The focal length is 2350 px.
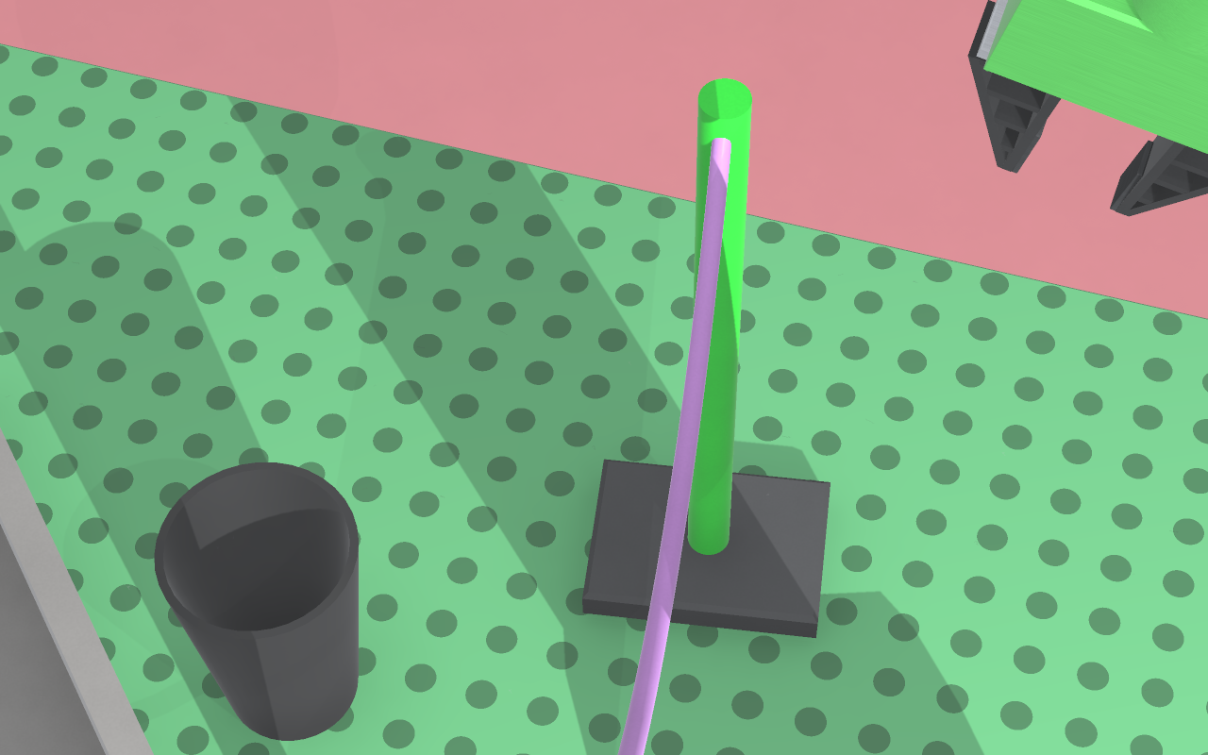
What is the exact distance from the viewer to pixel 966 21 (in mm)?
2212

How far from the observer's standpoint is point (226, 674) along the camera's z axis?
0.801 meters

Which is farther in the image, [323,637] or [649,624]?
[323,637]

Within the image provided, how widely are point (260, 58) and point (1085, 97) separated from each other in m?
1.602

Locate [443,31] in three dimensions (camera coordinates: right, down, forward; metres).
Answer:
(-0.151, -0.326, 2.216)

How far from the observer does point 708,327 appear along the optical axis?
66.9cm

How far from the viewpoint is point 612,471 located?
89.6cm

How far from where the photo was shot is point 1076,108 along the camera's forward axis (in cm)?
215.0

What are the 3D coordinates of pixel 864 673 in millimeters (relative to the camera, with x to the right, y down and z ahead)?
(96, 108, 863)

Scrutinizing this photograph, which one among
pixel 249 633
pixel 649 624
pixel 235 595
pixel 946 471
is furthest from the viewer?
pixel 946 471

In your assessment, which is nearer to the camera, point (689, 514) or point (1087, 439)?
point (689, 514)

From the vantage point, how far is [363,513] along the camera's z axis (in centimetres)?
90.5

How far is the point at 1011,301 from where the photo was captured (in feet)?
3.136

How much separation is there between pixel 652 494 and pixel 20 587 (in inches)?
9.47

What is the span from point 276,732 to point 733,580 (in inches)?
6.89

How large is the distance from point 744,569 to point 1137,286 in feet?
4.079

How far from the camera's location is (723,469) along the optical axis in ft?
2.714

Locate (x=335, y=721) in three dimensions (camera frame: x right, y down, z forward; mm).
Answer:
(-97, 125, 853)

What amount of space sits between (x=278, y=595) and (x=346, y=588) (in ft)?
0.283

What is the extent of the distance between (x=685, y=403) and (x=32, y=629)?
0.333 metres

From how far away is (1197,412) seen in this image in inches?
36.38

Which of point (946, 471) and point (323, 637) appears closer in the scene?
point (323, 637)

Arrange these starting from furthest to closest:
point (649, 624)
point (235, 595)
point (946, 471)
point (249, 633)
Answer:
point (946, 471)
point (235, 595)
point (249, 633)
point (649, 624)
